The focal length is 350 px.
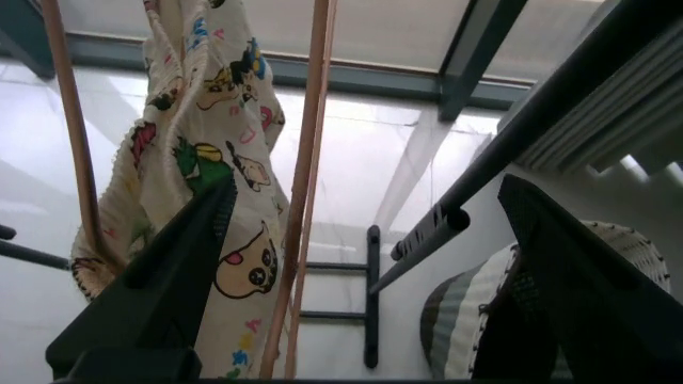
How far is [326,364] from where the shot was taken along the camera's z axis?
3.143 ft

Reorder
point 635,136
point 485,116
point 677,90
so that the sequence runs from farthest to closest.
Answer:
1. point 485,116
2. point 635,136
3. point 677,90

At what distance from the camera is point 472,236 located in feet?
3.655

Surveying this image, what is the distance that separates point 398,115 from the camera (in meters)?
1.265

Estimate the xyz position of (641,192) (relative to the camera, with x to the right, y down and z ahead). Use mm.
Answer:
(1085, -4, 1210)

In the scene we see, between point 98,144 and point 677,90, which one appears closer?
point 677,90

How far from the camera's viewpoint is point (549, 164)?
1176 millimetres

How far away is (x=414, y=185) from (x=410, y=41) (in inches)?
19.07

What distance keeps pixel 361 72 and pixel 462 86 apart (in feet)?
1.206

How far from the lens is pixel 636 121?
92.0 centimetres

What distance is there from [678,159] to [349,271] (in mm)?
1129

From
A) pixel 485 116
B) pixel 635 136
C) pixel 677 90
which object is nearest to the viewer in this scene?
pixel 677 90

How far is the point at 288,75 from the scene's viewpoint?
1241mm

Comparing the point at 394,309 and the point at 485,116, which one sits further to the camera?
the point at 485,116

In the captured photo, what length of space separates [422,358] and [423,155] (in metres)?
0.651

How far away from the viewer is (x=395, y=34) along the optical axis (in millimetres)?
1132

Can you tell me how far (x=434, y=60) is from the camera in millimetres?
1224

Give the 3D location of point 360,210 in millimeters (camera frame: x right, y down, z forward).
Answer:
(73, 56, 1125)

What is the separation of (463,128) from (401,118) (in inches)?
9.03

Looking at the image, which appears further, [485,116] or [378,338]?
[485,116]

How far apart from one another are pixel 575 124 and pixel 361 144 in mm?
644

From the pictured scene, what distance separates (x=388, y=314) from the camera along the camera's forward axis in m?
1.015

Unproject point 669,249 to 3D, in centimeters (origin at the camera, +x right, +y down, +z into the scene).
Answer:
(111.3, 18.6, 113.7)
